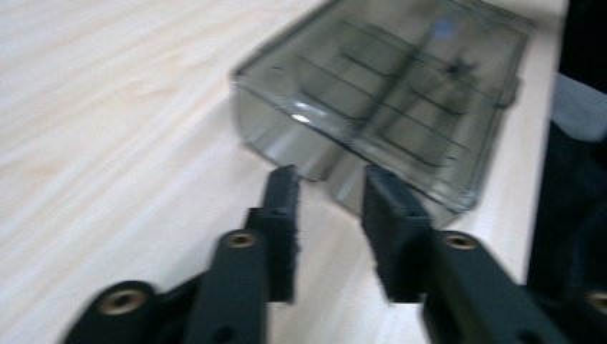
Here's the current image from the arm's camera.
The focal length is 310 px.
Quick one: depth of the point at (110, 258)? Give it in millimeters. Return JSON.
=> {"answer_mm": 141}
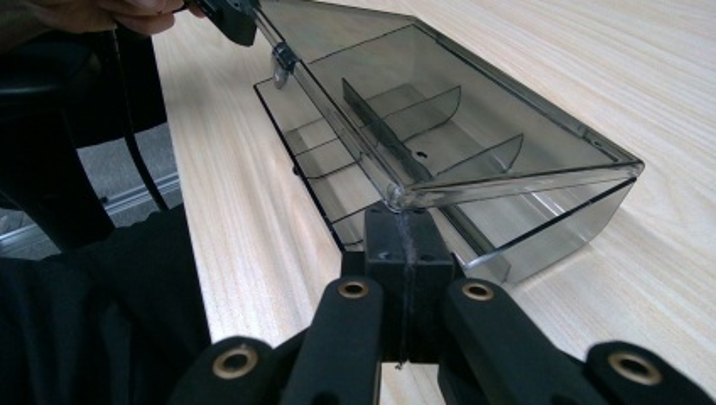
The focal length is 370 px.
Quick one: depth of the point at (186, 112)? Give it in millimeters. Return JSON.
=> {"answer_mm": 317}
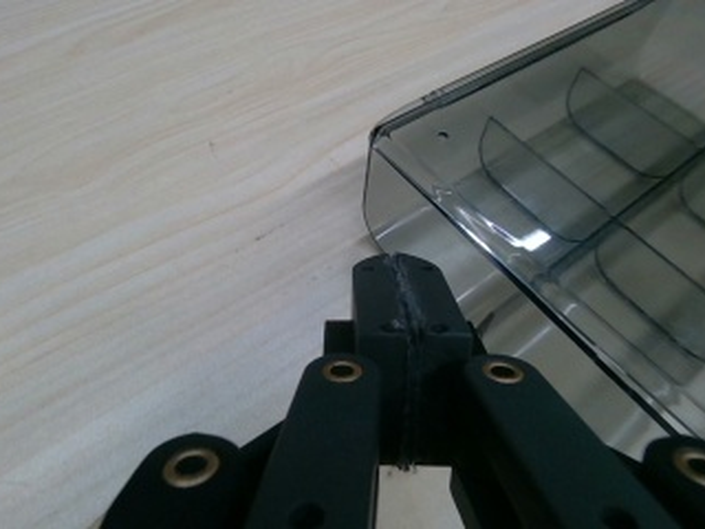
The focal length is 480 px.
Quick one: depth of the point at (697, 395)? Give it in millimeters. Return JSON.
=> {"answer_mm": 159}
